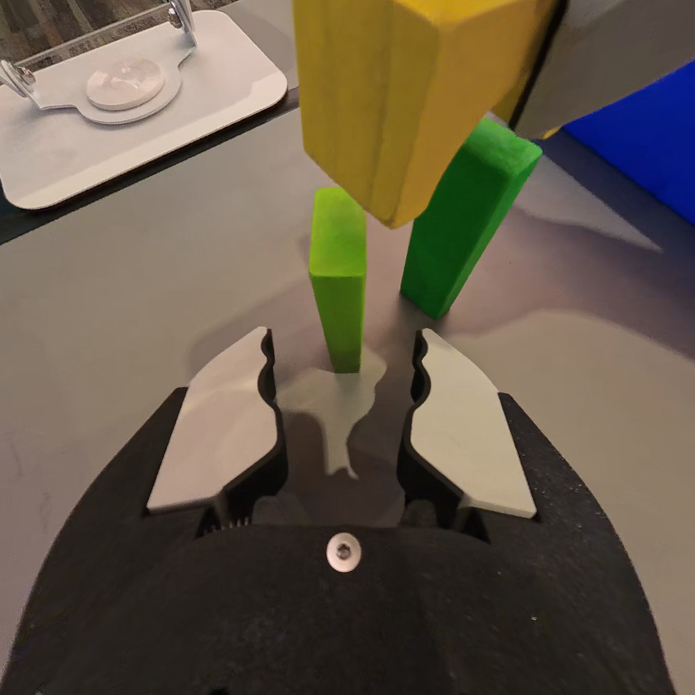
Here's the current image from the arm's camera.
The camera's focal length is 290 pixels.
The distance separating the dark-green pillar at (462, 222) and the light-green pillar at (340, 278) is roughly 5.7 centimetres.
As the crow flies, the grey worktop at (113, 300) to the blue box at (647, 150) is 33.4 centimetres.
The point at (77, 343) lies at a distance from the point at (383, 329) of about 17.8 centimetres.
